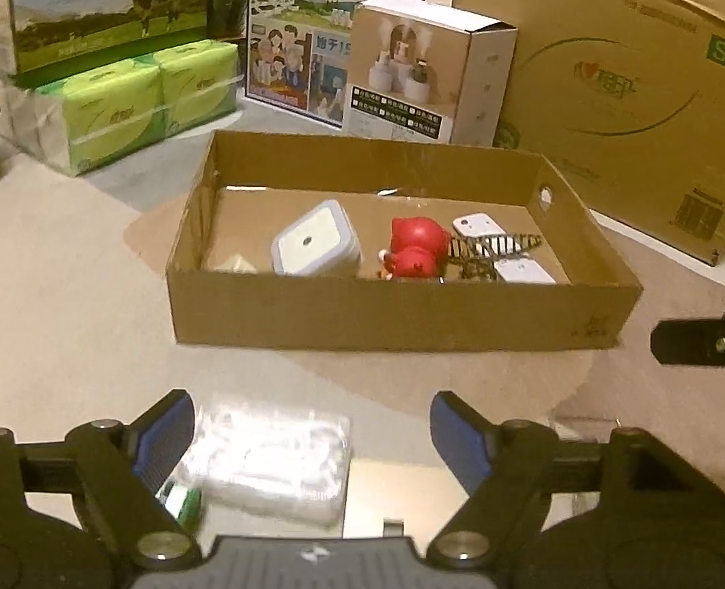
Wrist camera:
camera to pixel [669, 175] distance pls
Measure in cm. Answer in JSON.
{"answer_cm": 48.0}

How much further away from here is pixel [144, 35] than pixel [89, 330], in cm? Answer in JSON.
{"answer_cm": 19.3}

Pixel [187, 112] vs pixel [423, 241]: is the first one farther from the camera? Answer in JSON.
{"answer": true}

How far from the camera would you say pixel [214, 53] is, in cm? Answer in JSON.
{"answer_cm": 55.1}

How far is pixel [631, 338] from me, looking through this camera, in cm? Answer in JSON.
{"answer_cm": 38.7}

